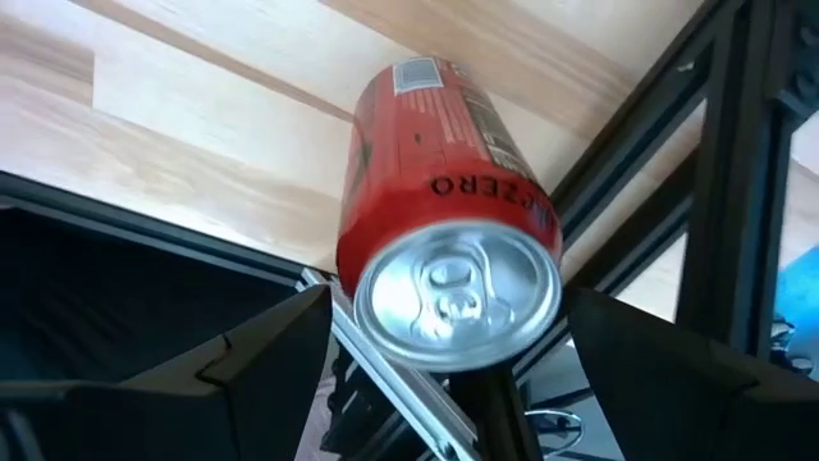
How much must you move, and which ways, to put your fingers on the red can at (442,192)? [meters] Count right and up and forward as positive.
-0.004, +0.030, +0.000
